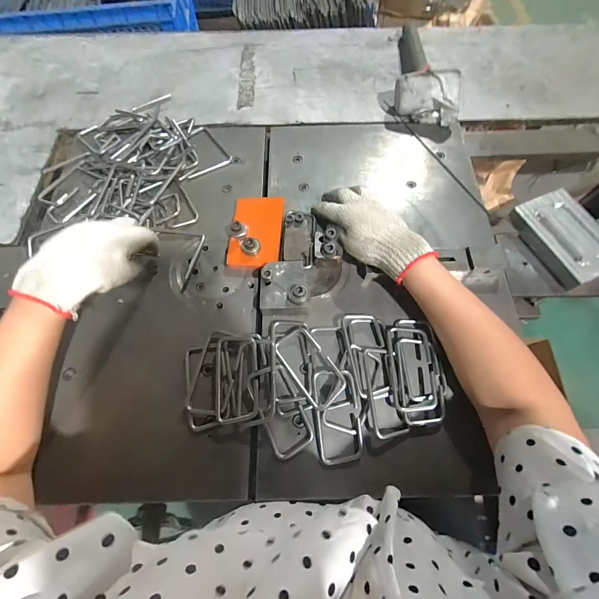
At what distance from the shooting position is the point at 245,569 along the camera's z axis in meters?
0.234

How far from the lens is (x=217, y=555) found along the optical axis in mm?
242

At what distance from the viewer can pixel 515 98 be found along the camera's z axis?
0.614 m

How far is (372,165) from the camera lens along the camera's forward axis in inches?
21.44

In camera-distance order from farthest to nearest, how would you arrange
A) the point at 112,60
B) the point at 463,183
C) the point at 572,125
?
the point at 112,60
the point at 572,125
the point at 463,183

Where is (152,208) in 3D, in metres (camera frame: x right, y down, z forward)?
(-0.227, -0.141, 0.487)

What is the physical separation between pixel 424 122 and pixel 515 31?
431 mm

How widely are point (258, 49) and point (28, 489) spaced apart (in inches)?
33.39

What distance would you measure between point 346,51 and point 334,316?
0.621 m

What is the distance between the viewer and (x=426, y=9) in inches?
77.90

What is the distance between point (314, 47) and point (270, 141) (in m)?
0.310

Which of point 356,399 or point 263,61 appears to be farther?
point 263,61

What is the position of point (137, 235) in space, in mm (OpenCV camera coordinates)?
(-203, -81, 397)

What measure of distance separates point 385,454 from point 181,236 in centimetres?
42.1

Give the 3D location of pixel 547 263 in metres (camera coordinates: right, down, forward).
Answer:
(0.366, -0.053, 0.446)

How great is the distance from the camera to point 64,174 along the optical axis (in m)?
0.545

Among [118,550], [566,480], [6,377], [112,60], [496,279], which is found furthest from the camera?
[112,60]

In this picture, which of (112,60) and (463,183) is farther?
(112,60)

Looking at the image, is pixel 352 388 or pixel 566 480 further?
pixel 352 388

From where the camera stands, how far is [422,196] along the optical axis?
51.0 cm

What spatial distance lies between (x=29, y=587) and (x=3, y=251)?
490mm

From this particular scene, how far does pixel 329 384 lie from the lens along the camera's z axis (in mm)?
393

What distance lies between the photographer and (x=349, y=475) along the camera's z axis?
358 millimetres
